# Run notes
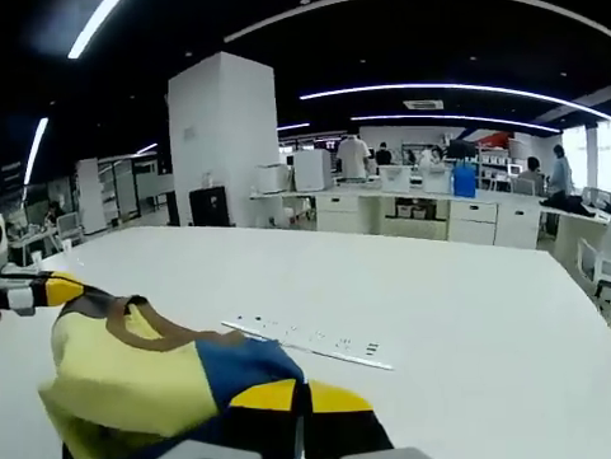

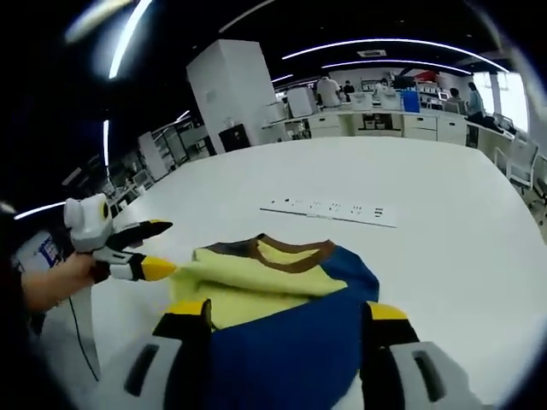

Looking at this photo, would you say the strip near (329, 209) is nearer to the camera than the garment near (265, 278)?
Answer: No.
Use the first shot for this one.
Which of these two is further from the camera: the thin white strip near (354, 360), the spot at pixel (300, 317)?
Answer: The spot at pixel (300, 317).
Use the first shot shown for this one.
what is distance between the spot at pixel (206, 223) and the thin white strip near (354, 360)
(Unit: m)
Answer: 2.65 meters.
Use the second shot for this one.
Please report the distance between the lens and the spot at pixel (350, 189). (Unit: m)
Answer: 0.39 meters.
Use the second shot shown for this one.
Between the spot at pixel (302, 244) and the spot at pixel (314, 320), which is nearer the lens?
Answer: The spot at pixel (314, 320).
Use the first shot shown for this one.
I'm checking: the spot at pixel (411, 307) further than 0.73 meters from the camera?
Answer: No.
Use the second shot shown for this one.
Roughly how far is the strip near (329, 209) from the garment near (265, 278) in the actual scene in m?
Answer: 0.21 meters.
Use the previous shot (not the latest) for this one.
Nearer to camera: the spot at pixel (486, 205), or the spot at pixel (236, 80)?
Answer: The spot at pixel (486, 205).
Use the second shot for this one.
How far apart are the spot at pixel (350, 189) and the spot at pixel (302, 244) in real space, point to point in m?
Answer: 0.19 meters.
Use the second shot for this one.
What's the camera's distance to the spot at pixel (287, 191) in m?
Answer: 0.46 meters.
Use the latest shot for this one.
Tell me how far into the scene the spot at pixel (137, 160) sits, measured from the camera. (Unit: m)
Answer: 4.11 meters.
